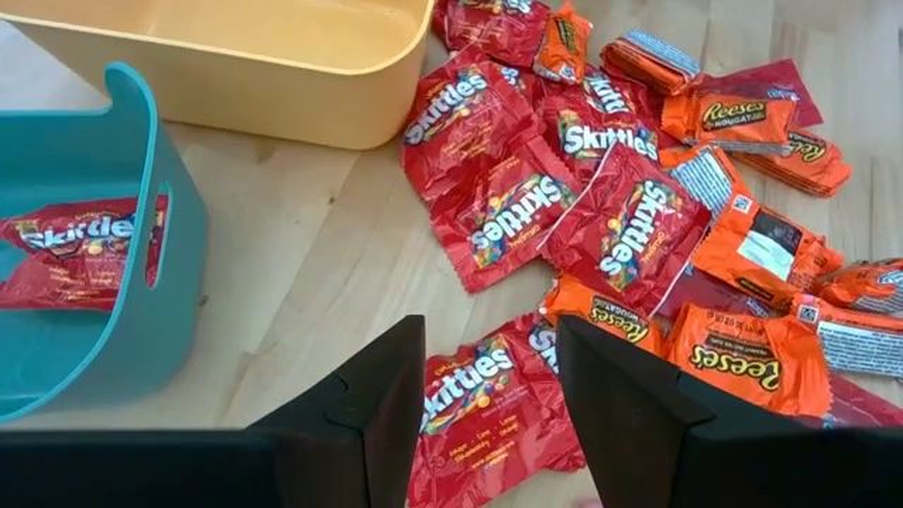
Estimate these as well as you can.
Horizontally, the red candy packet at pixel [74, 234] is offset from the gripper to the left.
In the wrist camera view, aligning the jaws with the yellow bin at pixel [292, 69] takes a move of 80 mm left and 65 mm up.
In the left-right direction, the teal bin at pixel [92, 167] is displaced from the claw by 202 mm left.
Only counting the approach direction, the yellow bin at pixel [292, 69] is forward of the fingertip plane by 113 mm.
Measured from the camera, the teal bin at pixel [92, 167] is 239 mm away.
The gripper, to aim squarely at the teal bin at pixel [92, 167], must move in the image up.
